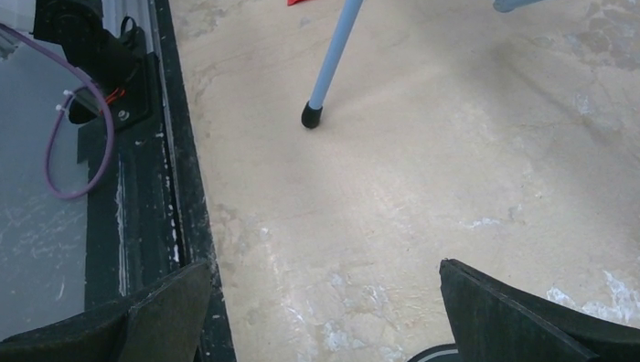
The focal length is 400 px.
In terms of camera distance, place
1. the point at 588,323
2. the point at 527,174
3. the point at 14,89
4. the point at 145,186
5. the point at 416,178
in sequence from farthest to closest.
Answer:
the point at 14,89 > the point at 145,186 > the point at 416,178 > the point at 527,174 > the point at 588,323

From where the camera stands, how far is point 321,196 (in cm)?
37.8

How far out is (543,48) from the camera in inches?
14.28

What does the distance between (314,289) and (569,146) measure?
0.241 metres

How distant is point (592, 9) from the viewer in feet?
1.188

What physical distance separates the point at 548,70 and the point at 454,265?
30.1cm

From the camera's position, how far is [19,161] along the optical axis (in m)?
0.572

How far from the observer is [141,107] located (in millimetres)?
520

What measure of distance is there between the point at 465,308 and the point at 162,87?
52.9 cm

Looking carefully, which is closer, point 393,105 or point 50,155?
point 393,105

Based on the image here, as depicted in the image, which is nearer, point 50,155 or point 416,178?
point 416,178

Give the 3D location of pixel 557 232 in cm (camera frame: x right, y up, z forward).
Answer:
(17.7, -3.9, 29.0)

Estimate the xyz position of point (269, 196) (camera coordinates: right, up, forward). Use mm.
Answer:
(-50, -16, 399)

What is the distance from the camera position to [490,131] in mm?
346

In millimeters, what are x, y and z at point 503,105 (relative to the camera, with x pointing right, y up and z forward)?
(166, 68, 352)

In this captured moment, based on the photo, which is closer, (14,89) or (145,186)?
(145,186)

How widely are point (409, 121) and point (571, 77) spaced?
146mm

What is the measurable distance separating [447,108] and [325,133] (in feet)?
0.405

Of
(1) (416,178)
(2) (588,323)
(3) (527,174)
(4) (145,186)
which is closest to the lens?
(2) (588,323)

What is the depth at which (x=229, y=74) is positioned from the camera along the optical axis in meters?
0.508

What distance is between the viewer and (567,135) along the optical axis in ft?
1.048

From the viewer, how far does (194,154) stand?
1.528 feet

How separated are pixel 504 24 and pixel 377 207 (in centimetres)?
23.0
